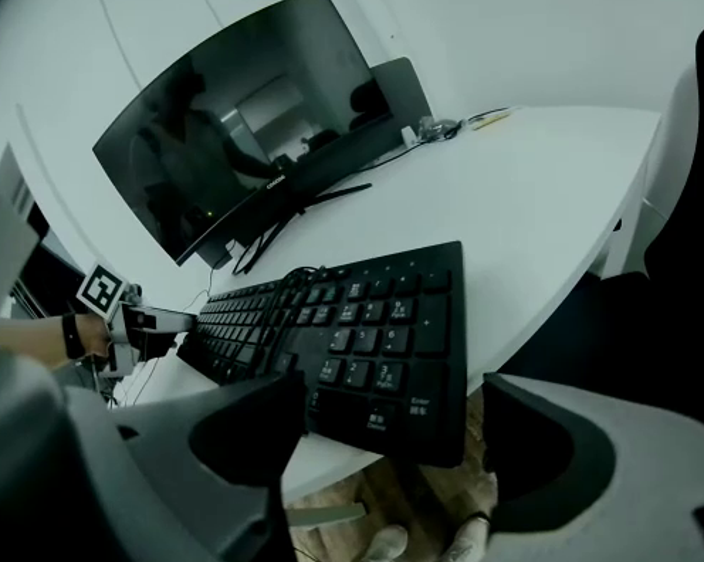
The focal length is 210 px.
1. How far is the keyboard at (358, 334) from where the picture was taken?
12.7 centimetres.
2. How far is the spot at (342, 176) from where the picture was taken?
56.9 centimetres.
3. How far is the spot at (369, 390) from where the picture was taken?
10.0 centimetres.
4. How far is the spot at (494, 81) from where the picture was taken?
40.6 centimetres.
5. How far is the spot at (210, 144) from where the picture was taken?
36.6 centimetres.
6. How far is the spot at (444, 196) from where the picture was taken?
24.4 centimetres.
